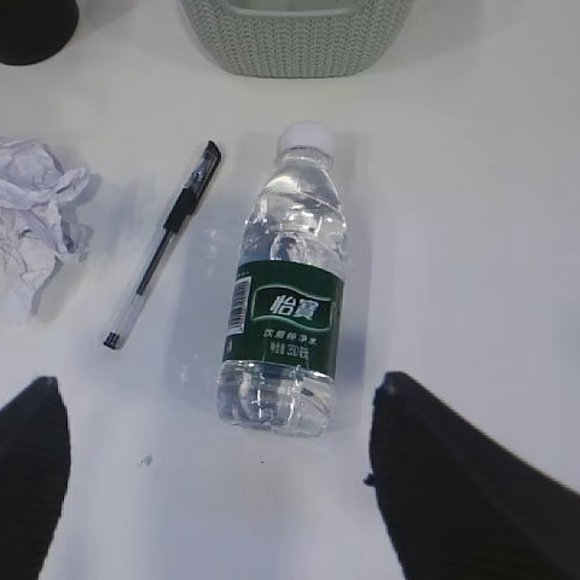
> If the camera swivels sideways, in which direction, right or left, does the paper near 16,184 get centred before it is lost?
1) right
2) left
2
> A card covers exactly one half of the image, right or left. Which half must it be if the part of the paper near 16,184 is hidden?
1) right
2) left
2
